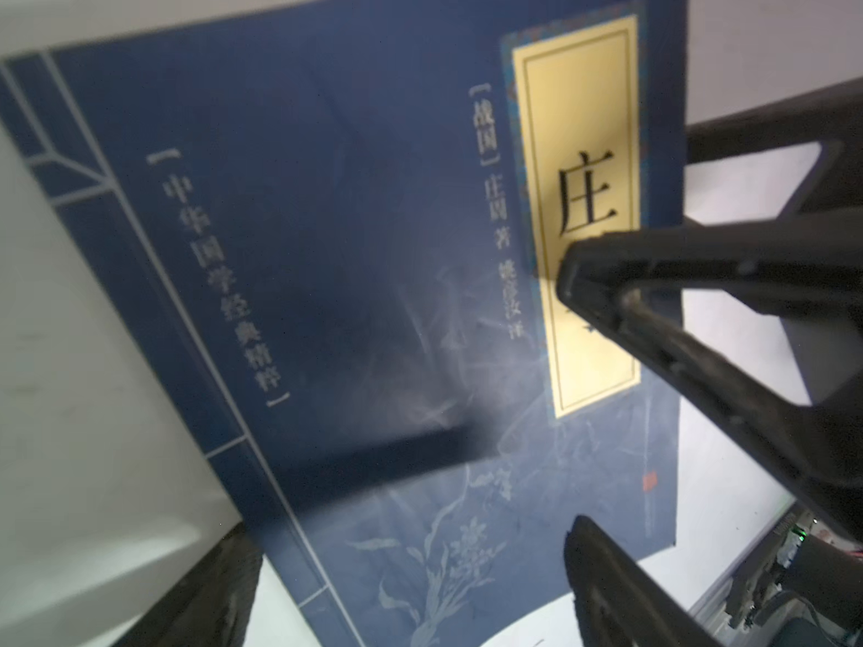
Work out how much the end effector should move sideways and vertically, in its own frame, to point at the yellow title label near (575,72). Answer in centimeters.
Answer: Move 3.4 cm right and 9.8 cm up.
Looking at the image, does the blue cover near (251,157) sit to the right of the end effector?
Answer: No.
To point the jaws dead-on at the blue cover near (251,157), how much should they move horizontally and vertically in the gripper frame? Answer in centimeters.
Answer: Shift 3.1 cm left and 8.3 cm up.
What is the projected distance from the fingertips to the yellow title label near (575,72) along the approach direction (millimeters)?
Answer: Something like 33 mm.
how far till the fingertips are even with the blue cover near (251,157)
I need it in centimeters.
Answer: That'd be 1.3 cm.
